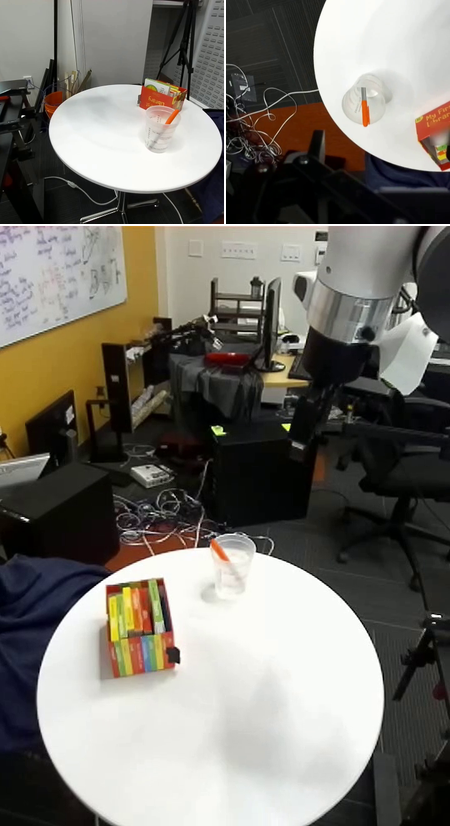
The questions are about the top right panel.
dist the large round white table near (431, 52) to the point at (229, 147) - 69 inches.
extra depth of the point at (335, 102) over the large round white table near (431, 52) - 5 inches.
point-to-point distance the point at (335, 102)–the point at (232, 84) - 46 inches.
